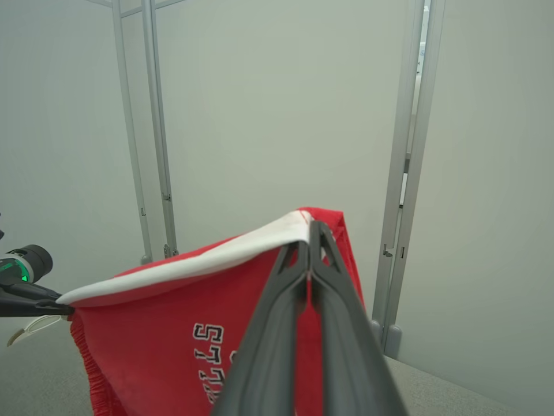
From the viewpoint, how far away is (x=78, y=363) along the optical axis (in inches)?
20.35

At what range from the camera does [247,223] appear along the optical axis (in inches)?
28.86

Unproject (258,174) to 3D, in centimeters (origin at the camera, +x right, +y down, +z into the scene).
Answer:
(-4.3, -8.0, 67.5)

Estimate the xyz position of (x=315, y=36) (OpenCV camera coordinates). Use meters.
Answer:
(0.075, -0.334, 0.543)

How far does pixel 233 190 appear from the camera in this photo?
73.9cm

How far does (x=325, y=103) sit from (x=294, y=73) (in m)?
0.092

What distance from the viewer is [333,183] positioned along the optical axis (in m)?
0.578

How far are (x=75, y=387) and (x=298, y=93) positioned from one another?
652 millimetres

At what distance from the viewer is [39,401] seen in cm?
45.1

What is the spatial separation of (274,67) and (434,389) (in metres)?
0.669

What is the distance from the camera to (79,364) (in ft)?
1.686

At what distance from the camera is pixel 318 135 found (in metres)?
0.574

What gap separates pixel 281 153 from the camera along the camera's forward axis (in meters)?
0.625

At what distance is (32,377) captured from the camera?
0.494 m

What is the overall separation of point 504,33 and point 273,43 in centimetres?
40.7

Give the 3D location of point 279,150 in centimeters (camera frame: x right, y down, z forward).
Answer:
(0.5, -12.7, 62.7)

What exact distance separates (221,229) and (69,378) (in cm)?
42.9
